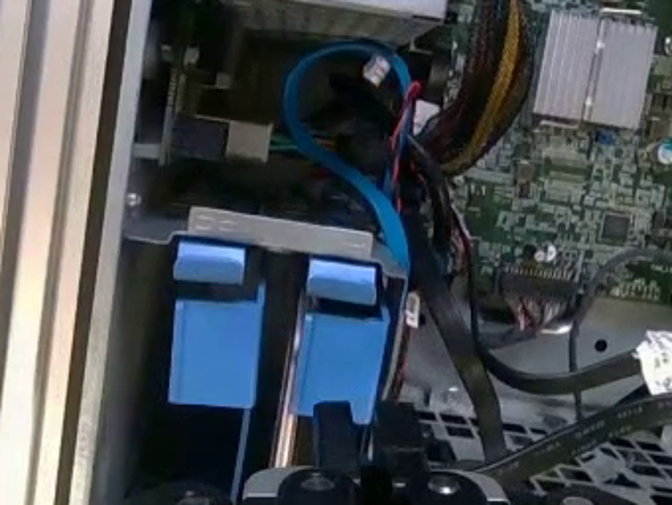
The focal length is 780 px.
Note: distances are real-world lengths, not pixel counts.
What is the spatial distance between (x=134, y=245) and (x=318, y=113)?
9.2 centimetres

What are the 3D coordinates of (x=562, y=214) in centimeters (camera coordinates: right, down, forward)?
(9.3, -1.6, 32.6)

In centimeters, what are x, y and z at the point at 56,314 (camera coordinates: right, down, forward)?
(-12.6, 2.8, 34.7)

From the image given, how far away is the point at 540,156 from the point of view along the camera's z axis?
32.1cm

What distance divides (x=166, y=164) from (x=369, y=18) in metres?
0.063

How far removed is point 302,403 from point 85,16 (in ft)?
0.709

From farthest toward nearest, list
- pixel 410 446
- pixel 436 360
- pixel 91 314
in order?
pixel 436 360, pixel 91 314, pixel 410 446

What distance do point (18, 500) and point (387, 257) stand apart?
25.6cm

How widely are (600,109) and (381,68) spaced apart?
11.3 centimetres

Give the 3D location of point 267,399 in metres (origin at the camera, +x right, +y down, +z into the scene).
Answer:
(-0.018, 0.039, 0.209)

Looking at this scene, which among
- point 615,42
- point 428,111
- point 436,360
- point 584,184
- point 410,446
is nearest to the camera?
point 410,446

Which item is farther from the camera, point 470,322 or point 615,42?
point 470,322

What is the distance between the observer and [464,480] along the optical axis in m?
0.122

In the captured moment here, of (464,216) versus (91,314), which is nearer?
(91,314)

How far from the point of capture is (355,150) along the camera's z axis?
0.826 ft

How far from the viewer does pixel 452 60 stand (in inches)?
12.11

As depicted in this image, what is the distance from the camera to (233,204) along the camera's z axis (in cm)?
21.0

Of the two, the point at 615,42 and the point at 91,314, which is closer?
the point at 91,314

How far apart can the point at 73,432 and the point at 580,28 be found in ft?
0.778

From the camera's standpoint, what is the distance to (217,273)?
0.181 m

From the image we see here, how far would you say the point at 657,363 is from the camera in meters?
0.219

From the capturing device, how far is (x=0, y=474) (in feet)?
1.179

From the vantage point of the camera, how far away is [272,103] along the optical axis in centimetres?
24.8
